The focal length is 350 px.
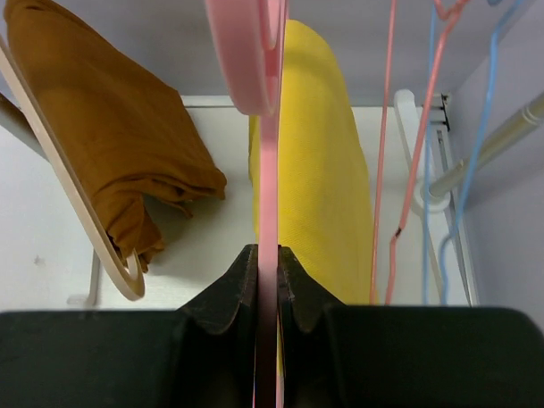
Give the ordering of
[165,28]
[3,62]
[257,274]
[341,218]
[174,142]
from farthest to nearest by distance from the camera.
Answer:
1. [165,28]
2. [174,142]
3. [341,218]
4. [3,62]
5. [257,274]

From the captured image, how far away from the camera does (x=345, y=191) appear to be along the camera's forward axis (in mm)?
282

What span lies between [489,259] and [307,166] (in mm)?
427

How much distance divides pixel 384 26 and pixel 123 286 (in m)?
0.472

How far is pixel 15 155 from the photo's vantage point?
0.565 meters

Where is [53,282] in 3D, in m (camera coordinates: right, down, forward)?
(-0.320, 0.115, 0.505)

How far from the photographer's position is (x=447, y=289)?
0.499 metres

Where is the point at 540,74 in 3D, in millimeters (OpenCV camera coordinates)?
(332, -160, 434)

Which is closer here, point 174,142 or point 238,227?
point 174,142

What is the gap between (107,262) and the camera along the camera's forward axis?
0.707 ft

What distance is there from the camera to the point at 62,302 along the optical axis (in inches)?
19.58

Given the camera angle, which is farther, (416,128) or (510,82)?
(416,128)

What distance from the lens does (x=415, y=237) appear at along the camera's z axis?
1.776 ft

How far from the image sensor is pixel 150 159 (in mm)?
315

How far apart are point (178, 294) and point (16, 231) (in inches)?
10.68

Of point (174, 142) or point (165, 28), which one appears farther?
point (165, 28)

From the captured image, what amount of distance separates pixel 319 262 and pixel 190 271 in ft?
1.092

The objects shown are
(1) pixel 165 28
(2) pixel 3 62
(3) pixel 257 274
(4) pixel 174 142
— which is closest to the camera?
(3) pixel 257 274

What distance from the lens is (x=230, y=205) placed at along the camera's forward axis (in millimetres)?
549

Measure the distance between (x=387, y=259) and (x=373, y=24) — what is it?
0.336 m

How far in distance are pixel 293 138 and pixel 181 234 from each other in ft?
1.119

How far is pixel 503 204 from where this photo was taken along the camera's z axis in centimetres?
49.5

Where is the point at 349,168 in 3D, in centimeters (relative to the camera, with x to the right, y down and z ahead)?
(6.7, -3.1, 30.3)
